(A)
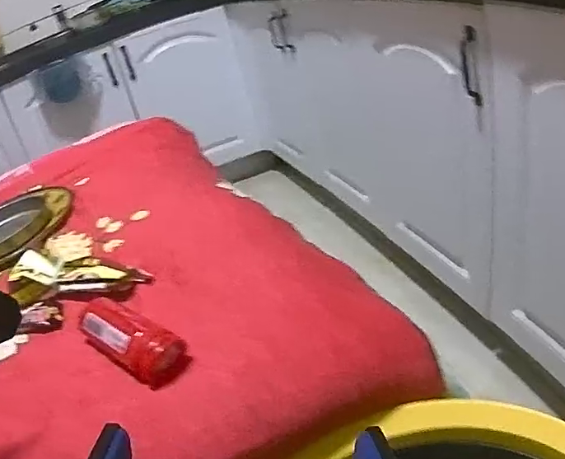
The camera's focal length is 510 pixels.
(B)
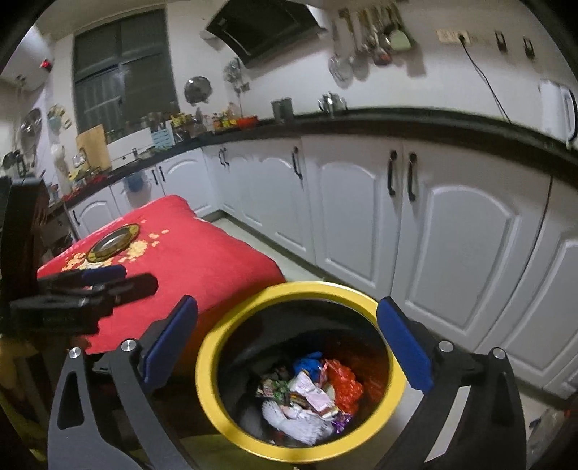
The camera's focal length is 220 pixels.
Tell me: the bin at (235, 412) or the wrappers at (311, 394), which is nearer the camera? bin
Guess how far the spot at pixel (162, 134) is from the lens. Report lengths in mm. 1797
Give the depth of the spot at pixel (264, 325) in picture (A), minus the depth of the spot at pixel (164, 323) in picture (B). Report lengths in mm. 235
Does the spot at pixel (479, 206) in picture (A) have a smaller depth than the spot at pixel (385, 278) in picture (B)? no
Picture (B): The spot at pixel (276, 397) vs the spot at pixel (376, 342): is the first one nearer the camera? no
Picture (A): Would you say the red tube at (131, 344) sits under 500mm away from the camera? yes
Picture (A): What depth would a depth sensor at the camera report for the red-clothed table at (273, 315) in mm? 325
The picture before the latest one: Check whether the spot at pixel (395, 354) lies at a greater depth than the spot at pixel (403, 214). no
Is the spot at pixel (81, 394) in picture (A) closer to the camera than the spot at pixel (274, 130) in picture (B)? yes
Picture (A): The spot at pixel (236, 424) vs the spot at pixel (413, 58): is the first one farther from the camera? no
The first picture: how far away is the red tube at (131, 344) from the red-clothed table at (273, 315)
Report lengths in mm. 93
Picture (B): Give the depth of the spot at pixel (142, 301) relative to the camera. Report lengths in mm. 285
